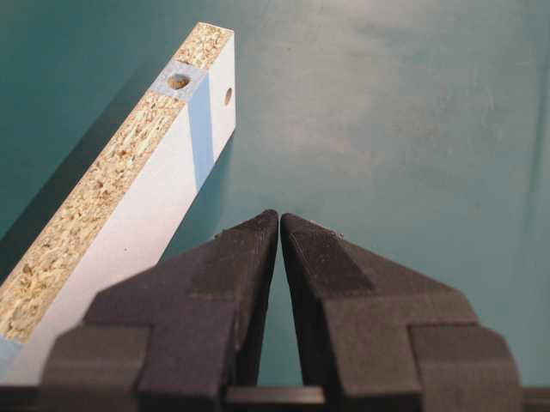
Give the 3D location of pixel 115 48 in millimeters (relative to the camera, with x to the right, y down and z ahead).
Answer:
(-73, -76, 267)

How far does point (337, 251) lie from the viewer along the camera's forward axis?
10.6 centimetres

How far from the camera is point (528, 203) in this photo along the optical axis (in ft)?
0.717

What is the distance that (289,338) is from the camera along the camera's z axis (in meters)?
0.182

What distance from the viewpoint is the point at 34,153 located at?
0.227 m

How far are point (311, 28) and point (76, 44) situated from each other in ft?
0.387

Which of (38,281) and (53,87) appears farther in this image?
(53,87)

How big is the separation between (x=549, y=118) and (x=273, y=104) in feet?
0.413

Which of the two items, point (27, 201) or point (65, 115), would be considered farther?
point (65, 115)

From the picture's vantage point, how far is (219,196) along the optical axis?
0.215m

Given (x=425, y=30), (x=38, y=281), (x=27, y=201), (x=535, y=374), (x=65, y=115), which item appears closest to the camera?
(x=38, y=281)

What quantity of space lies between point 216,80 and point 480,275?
0.119 metres

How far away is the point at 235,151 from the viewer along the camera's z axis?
0.754 ft

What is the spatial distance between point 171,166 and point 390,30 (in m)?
0.162

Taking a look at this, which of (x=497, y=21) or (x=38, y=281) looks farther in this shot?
(x=497, y=21)

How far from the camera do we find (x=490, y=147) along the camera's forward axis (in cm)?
23.6

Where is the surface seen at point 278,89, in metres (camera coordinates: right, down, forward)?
(0.006, -0.053, 0.253)

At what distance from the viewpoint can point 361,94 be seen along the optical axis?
25.3 centimetres

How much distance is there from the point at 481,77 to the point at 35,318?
226 millimetres

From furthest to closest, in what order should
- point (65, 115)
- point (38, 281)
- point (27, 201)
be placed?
point (65, 115), point (27, 201), point (38, 281)

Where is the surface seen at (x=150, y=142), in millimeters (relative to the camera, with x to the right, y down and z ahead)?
(-34, -18, 164)

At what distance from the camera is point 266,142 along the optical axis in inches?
9.18

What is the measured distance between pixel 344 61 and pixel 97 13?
0.130m
